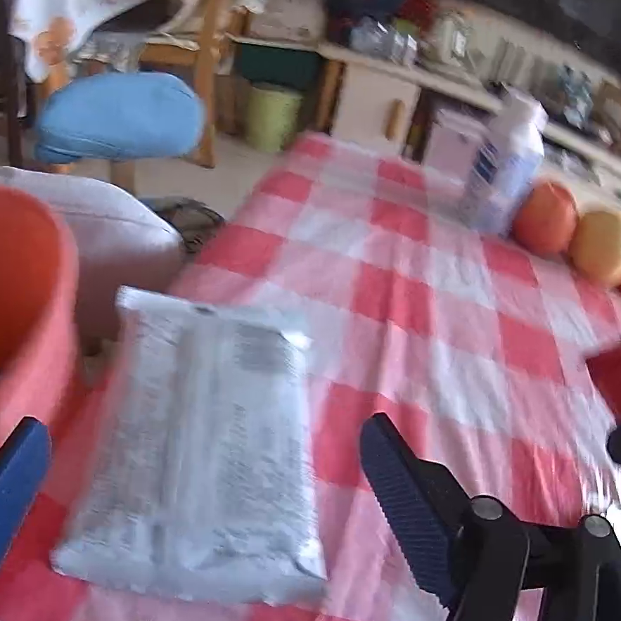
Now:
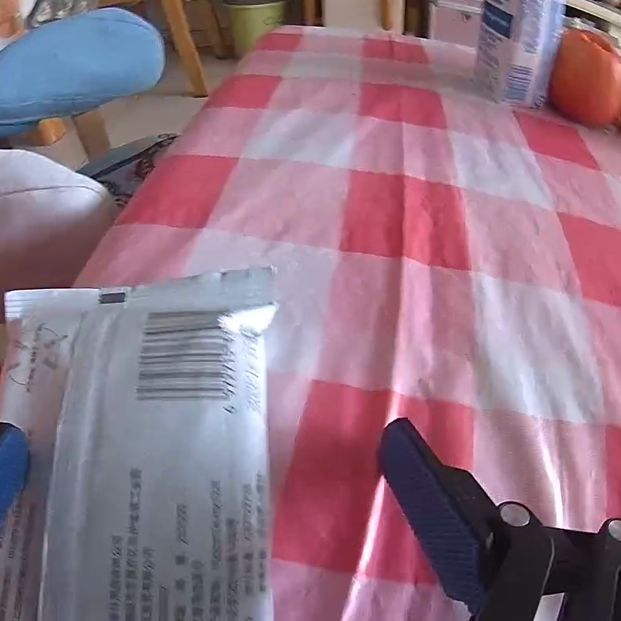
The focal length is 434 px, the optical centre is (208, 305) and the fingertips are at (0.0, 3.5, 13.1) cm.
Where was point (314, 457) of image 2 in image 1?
[332, 421]
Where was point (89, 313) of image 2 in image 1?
[192, 316]
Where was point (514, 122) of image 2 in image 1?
[480, 246]
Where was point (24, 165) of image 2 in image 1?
[119, 199]
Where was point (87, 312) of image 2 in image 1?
[190, 315]
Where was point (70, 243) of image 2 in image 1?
[147, 269]
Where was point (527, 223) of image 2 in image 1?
[475, 316]
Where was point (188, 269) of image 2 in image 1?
[252, 302]
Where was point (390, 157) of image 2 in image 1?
[387, 258]
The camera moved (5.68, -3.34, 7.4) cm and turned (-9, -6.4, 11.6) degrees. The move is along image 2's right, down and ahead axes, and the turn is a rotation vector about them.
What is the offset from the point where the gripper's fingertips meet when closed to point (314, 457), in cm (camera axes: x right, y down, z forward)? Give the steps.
In image 1: (332, 421)
Lens distortion: small
Corrected for the turn = (332, 421) rotated by (9, 6.4, -11.6) degrees = (397, 322)
Parallax in y = 322 - 457 = -135 px
Pixels from centre = 322 - 305 = 17 px
Depth = (focal length × move down - pixels from centre × move ahead) / parallax = (434 × (-3.34) - 17 × 7.4) / (-135) = (-1449.56 - 125.8) / (-135) = -1575.36 / (-135) = 11.7 cm
Right of the camera ≈ 3.1 cm
Down from the camera ≈ 4.4 cm
Offset = (right, down, depth) - fingertips = (3.1, 4.4, 11.7) - (0.0, 3.5, 13.1) = (3.1, 0.9, -1.4) cm
Between the fingers? maybe
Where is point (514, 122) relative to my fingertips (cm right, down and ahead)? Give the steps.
In image 1: (480, 246)
Lens distortion: too large to triangulate
Depth by eye ≈ 21.1 cm
Right of the camera ≈ 19.9 cm
Down from the camera ≈ -11.8 cm
Offset = (right, down, depth) - fingertips = (19.9, -11.8, 21.1) - (0.0, 3.5, 13.1) = (19.9, -15.3, 8.0) cm
Between the fingers? no
